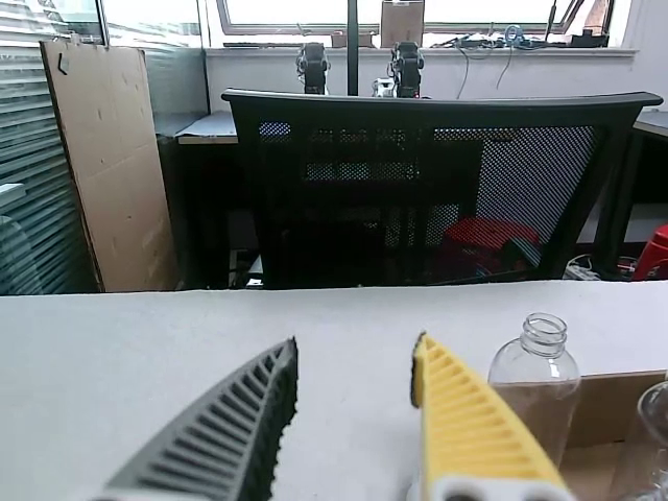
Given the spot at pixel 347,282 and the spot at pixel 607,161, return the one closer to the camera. the spot at pixel 607,161
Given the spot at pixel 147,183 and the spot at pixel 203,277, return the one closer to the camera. the spot at pixel 147,183
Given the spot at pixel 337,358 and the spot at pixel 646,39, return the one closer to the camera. the spot at pixel 337,358
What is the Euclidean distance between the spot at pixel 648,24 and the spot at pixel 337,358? 2.24 m
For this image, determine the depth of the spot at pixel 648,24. 1.91 m
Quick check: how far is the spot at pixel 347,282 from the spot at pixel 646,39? 2.00 m
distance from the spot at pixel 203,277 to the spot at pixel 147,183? 0.50 m
